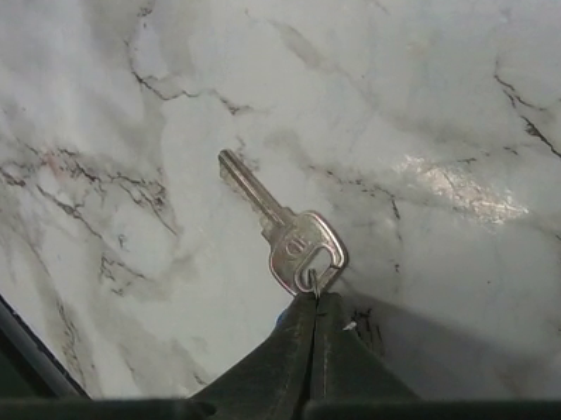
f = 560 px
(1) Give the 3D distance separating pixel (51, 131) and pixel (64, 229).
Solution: about 4.0 centimetres
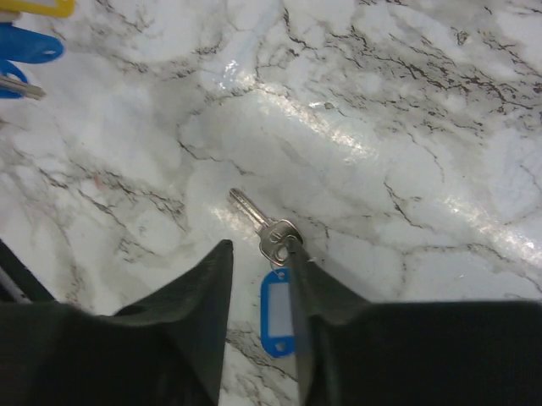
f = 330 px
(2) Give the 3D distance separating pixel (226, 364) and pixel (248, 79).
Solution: about 16.9 centimetres
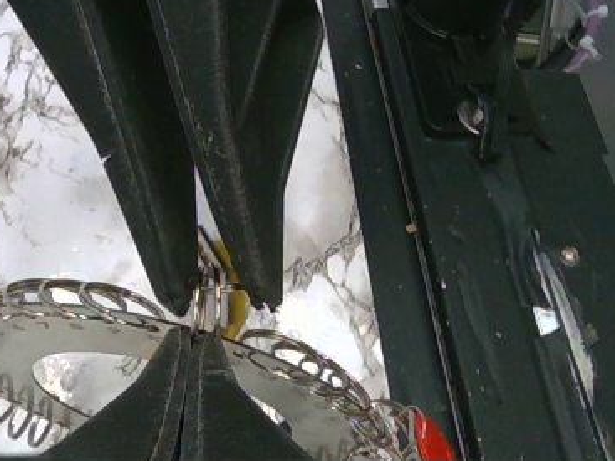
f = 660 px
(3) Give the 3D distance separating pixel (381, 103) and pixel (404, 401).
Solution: about 19.5 centimetres
